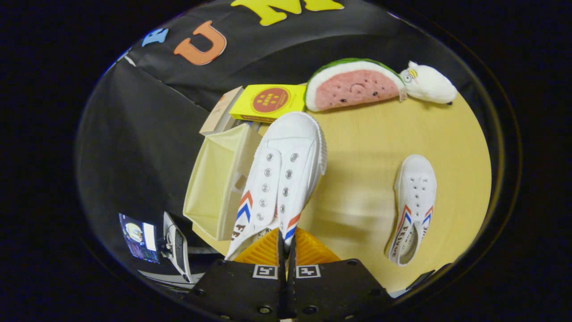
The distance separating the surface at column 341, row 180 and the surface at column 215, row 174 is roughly 36.3 centimetres.
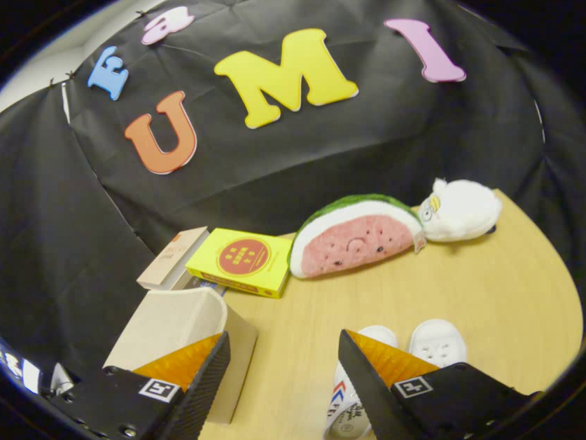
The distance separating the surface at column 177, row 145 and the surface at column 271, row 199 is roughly 40.0 centimetres.
